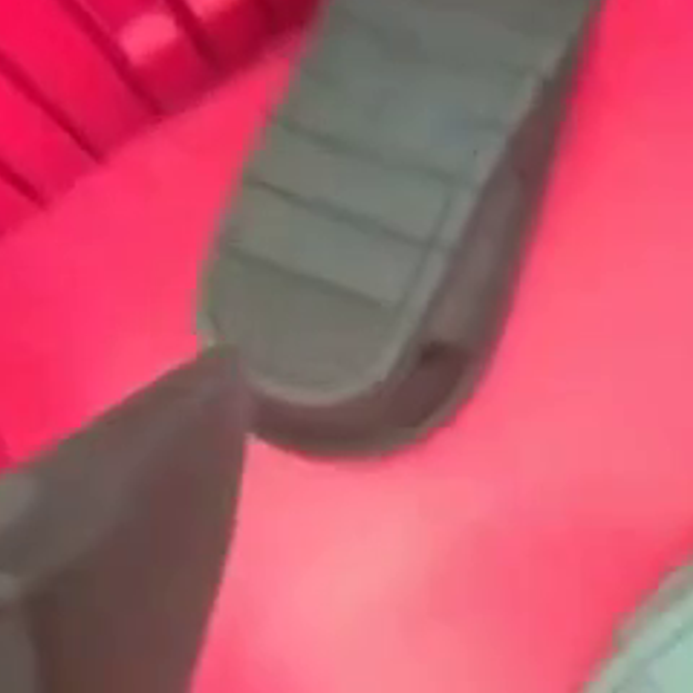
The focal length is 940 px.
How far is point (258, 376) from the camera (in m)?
0.286
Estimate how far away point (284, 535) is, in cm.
35.8
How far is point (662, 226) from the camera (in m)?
0.379
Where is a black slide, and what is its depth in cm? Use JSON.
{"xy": [402, 148], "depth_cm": 30.7}
